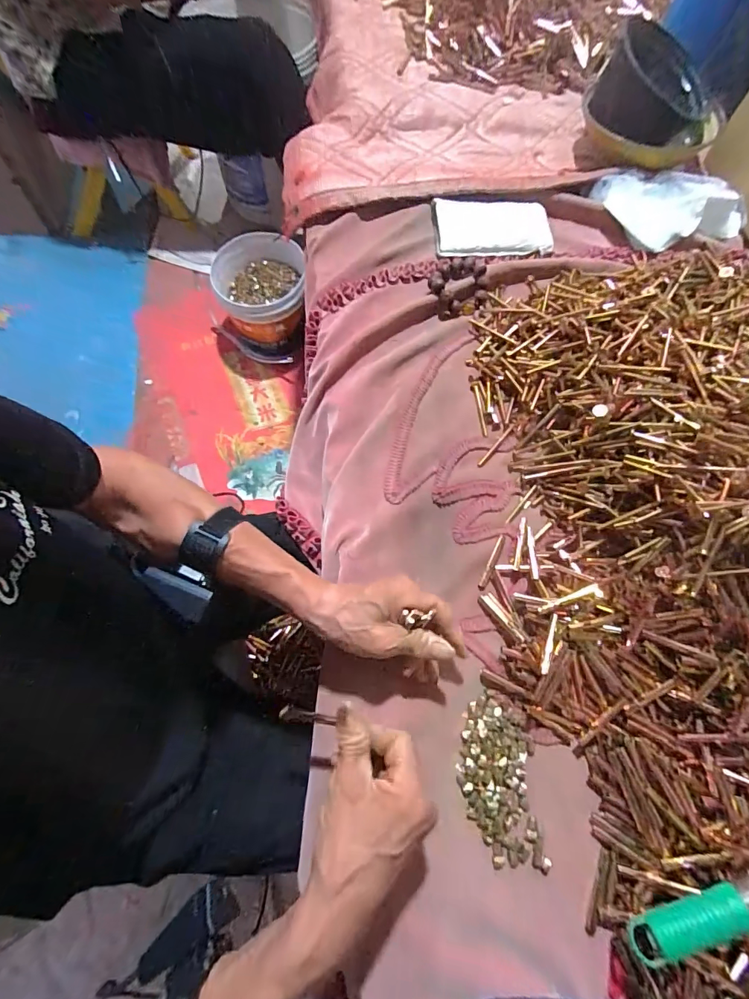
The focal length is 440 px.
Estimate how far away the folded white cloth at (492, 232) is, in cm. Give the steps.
Endpoints: (436, 228), (550, 228)
True span ≈ 16.0 cm
Apparent span = 550 - 436 = 114 px
Distance from the camera = focal length * true span / apparent span = 440 * 16.0 / 114 = 61.8 cm
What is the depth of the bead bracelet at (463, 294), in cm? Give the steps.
Endpoints: (456, 258), (456, 318)
True span ≈ 7.6 cm
Apparent span = 318 - 258 = 60 px
Distance from the camera = focal length * true span / apparent span = 440 * 7.6 / 60 = 55.7 cm
